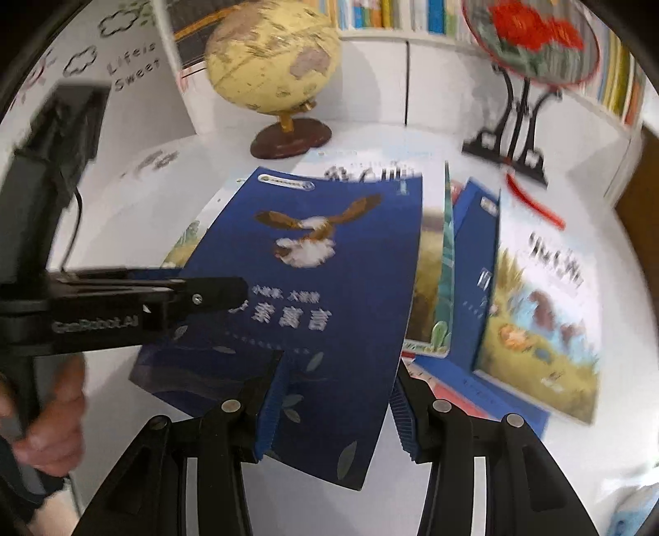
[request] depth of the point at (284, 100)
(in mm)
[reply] The point at (284, 100) lies at roughly 257 millimetres from the camera.
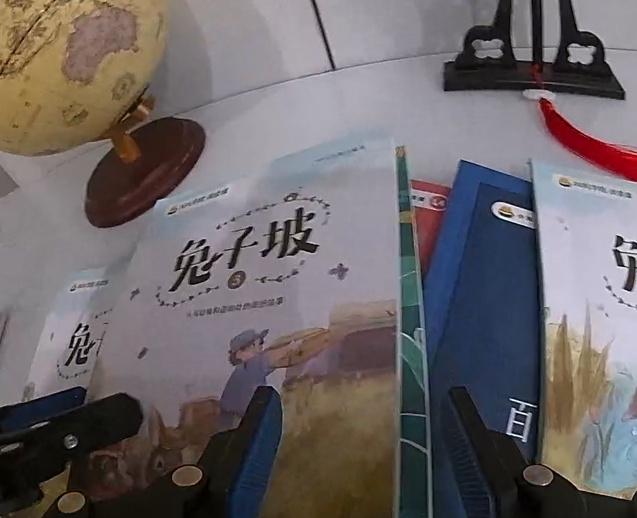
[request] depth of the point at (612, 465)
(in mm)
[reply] The point at (612, 465) lies at roughly 107 millimetres from the camera.
